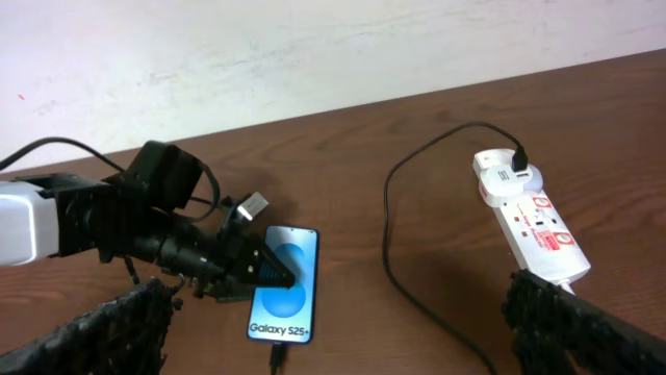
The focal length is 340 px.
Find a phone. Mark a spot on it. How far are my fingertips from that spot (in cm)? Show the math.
Where the fingertips would meet: at (329, 309), depth ≈ 9.5 cm
Phone: at (283, 306), depth ≈ 42.2 cm
Ahead = object depth - fingertip depth = 42.2 - 9.5 = 32.7 cm
Right of the fingertips ≈ -5.8 cm
Down from the fingertips ≈ 11.7 cm
Distance = sqrt(ahead^2 + right^2 + down^2) = sqrt(32.7^2 + (-5.8)^2 + 11.7^2) = 35.2 cm
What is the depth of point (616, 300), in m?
0.352
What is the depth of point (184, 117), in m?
0.686
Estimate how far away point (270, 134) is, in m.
0.689
